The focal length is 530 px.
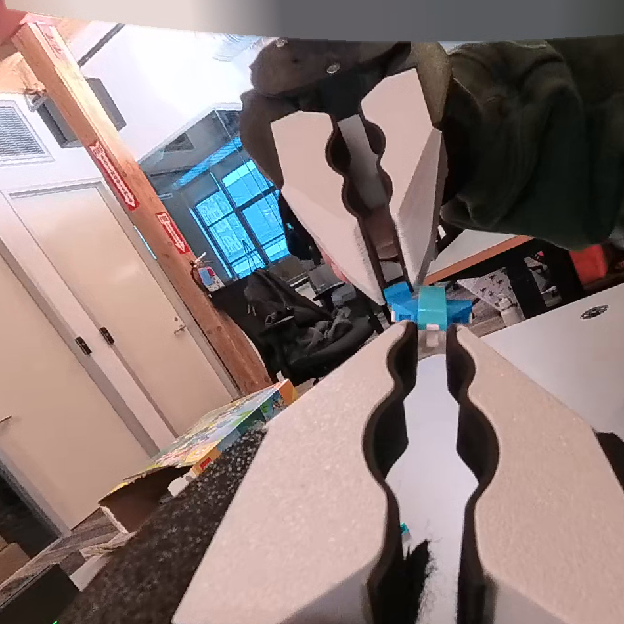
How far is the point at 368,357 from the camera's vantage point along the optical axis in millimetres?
116

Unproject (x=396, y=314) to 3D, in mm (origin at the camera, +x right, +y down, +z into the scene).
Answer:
(27, 1, 159)

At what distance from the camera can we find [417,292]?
17.1 centimetres

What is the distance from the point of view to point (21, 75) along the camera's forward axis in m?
5.242

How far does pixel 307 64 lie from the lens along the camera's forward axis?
246 millimetres

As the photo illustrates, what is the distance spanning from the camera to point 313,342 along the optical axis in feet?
9.277

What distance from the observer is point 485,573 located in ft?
0.206

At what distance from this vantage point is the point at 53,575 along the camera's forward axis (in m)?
0.595

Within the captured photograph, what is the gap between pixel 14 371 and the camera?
437.3 centimetres

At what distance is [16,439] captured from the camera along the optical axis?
4.179 m
